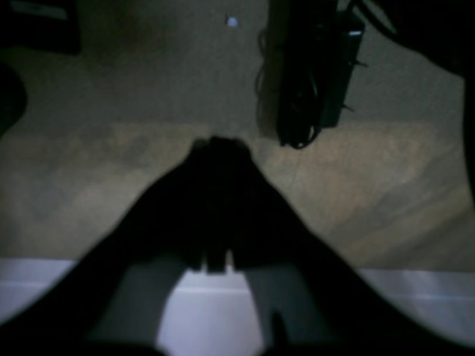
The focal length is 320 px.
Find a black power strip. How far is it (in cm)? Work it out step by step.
Position in the image: (318, 65)
Edge pixels: (286, 53), (353, 67)
Apparent span = √((353 − 286)² + (67 − 53)²) = 68 px
Physical span ≈ 12.1 cm
Distance from the camera = focal length × physical span / apparent span = 320 × 12.1 / 68 = 56.9 cm
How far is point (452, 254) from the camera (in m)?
1.059
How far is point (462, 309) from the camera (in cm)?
107.3
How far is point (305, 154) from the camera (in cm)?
79.0
